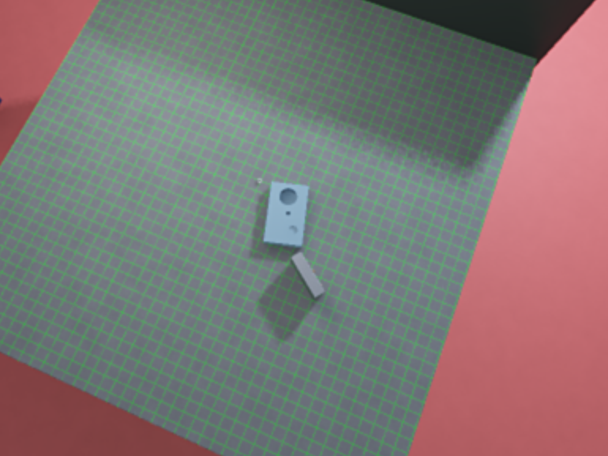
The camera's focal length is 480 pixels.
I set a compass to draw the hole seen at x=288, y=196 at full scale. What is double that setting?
~4.5 cm.
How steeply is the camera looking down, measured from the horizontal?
~75°.
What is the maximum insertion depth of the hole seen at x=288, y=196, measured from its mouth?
~2.1 cm.
